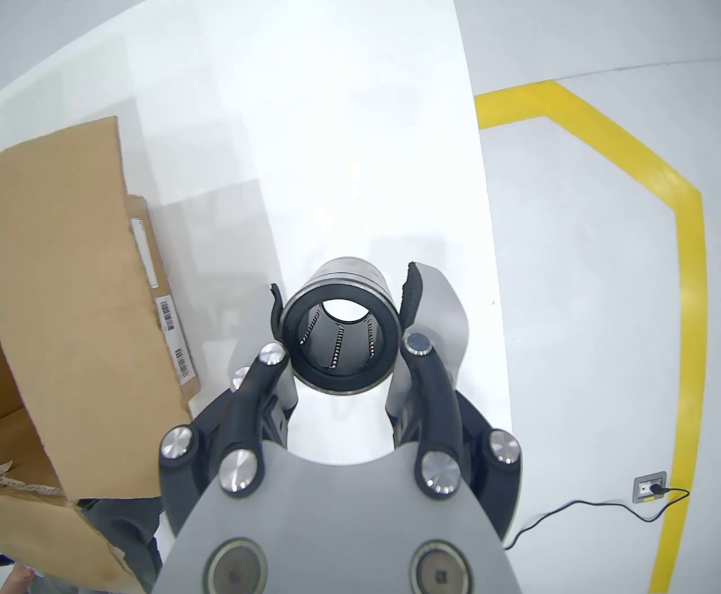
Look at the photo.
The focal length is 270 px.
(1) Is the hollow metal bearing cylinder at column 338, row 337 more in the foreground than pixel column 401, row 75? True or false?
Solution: true
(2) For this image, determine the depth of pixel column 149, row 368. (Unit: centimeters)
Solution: 14.4 cm
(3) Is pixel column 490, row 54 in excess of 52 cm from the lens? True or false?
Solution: true
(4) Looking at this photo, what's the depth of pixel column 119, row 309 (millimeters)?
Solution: 138 mm
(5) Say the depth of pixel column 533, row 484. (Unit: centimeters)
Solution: 87.9 cm
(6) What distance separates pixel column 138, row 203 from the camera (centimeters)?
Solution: 28.1 cm
